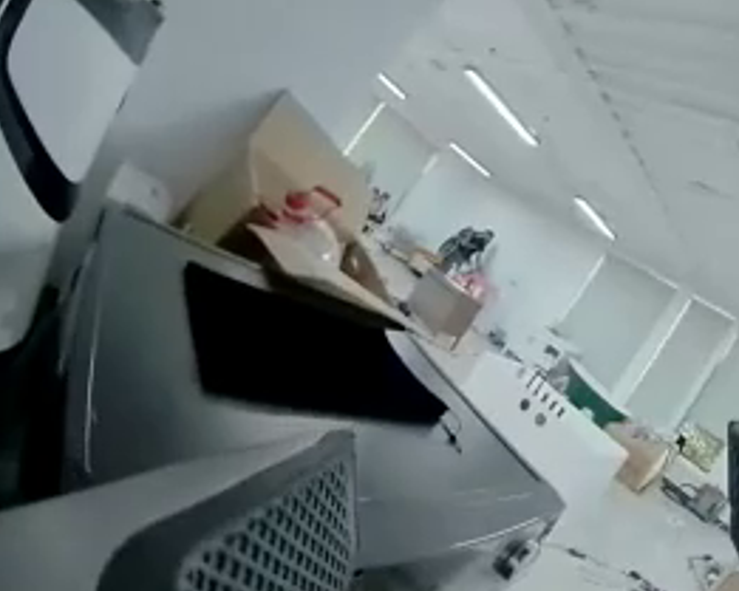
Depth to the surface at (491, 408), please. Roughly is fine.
377cm.
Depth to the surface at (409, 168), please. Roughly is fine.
751cm.
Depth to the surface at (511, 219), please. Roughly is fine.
698cm.
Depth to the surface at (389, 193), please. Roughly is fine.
759cm.
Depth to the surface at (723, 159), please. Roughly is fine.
195cm.
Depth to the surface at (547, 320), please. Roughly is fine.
620cm.
